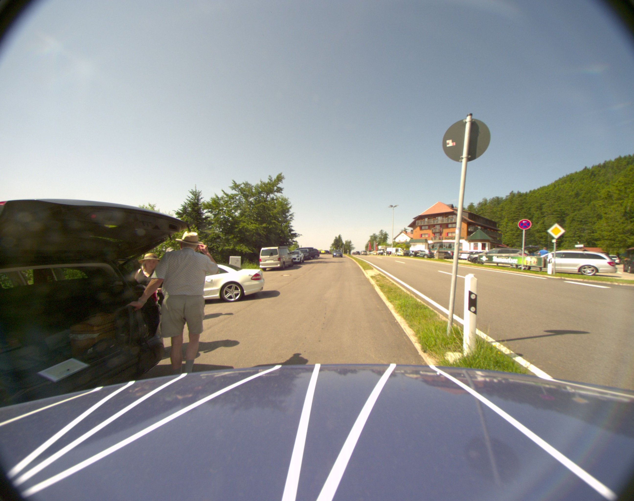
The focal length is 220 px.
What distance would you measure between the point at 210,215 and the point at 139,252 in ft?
84.8

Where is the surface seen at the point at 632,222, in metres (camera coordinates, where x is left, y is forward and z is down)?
(-60.16, 42.63, -5.76)

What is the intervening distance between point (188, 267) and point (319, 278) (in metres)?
11.0

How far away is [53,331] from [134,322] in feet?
3.82

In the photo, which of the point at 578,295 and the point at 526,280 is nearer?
the point at 578,295

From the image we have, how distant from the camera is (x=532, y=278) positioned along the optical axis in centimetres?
1123

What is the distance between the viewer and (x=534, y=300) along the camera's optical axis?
690 centimetres

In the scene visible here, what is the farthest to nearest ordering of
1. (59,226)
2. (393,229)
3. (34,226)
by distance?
(393,229), (59,226), (34,226)

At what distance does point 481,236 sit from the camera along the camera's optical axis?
67.1m

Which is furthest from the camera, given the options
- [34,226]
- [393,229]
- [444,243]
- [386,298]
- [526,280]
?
[444,243]

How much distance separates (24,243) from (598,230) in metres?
73.5

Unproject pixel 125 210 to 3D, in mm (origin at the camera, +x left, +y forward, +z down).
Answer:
(14576, 16871, -3192)

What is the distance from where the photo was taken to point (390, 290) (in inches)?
338

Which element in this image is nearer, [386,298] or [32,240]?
[32,240]

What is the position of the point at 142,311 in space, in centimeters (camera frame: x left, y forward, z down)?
(177, 225, 59)

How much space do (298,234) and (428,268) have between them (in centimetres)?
2184

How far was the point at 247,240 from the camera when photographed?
77.4 ft

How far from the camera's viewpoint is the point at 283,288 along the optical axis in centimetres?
1015

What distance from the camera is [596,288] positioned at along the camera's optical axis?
874 centimetres

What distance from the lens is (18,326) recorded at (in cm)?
181

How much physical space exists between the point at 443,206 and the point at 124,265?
8807cm

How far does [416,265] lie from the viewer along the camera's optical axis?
19.7 meters

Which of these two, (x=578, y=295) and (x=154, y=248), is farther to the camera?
(x=578, y=295)
